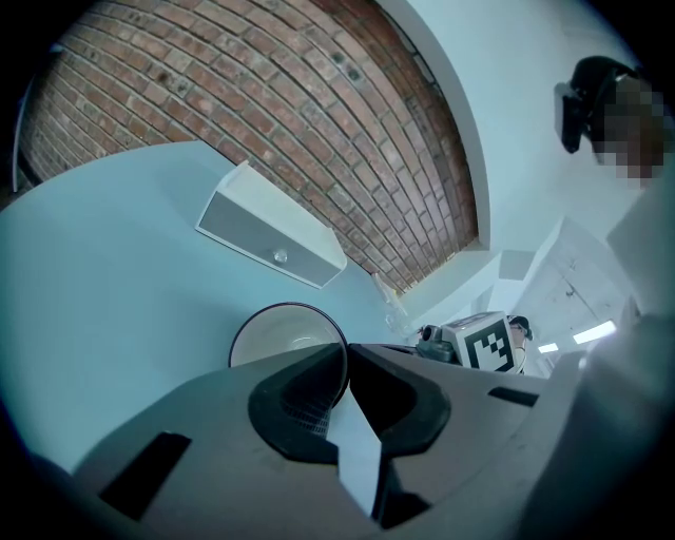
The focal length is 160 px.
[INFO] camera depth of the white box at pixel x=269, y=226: 0.200 m.
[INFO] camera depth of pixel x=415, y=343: 0.546 m.
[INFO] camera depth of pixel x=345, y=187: 0.508 m.
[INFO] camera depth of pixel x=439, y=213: 0.668 m.
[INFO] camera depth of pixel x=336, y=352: 0.096 m.
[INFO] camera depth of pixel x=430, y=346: 0.154 m.
